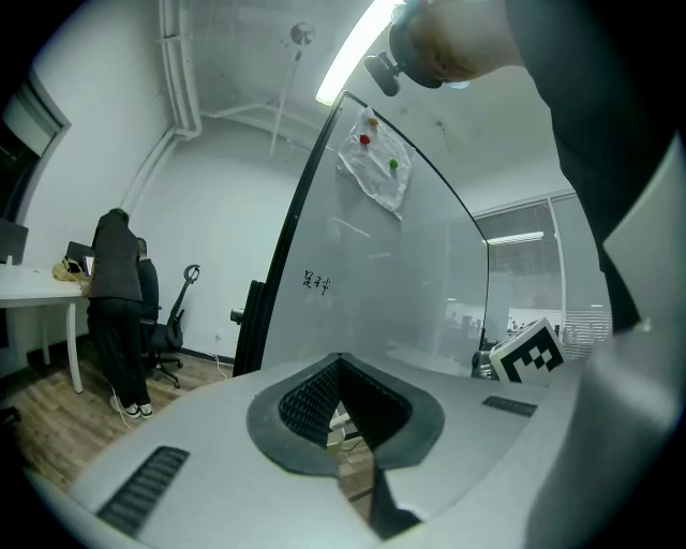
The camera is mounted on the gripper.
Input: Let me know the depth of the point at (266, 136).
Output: around 194.7 centimetres
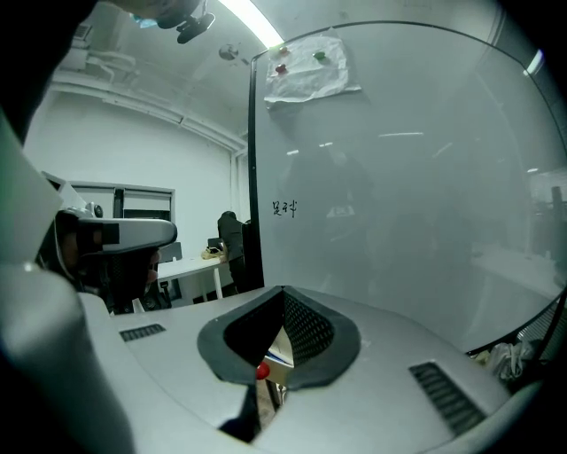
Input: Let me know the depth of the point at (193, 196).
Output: around 194.7 centimetres
